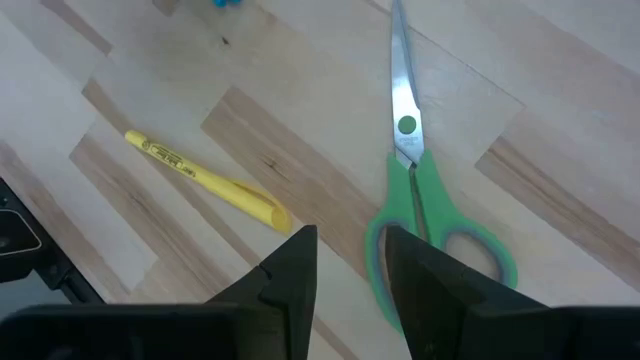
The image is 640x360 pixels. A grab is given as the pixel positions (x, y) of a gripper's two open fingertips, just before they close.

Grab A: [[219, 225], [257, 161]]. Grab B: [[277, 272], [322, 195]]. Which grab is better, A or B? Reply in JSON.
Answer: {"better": "A", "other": "misses"}

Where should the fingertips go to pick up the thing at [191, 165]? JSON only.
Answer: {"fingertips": [[201, 199], [216, 159]]}

